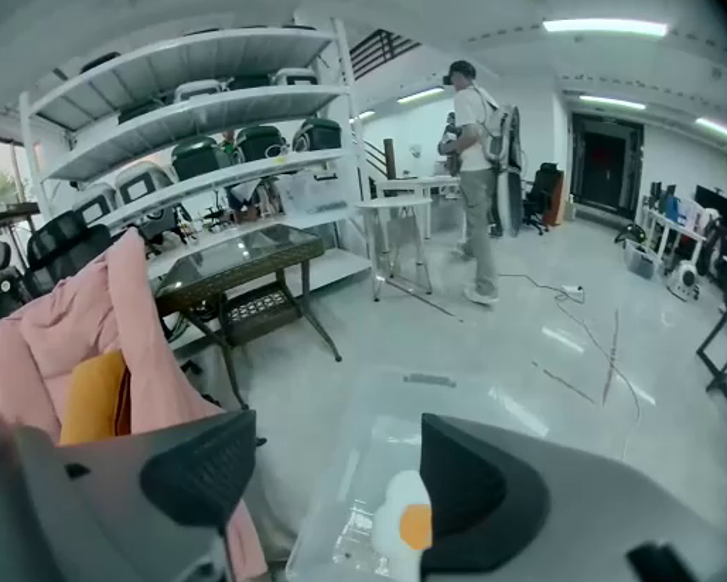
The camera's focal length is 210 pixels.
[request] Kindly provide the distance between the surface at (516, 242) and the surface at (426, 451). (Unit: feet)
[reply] approx. 10.7 ft
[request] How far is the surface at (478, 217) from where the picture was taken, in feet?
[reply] approx. 4.4 ft
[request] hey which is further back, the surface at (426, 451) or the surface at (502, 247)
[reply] the surface at (502, 247)
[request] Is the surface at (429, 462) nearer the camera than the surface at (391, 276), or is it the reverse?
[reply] the surface at (429, 462)
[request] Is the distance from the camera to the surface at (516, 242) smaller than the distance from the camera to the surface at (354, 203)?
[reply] nope
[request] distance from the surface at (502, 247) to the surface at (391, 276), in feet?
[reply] approx. 5.3 ft
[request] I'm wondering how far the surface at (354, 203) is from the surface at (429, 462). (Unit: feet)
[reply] approx. 6.0 ft
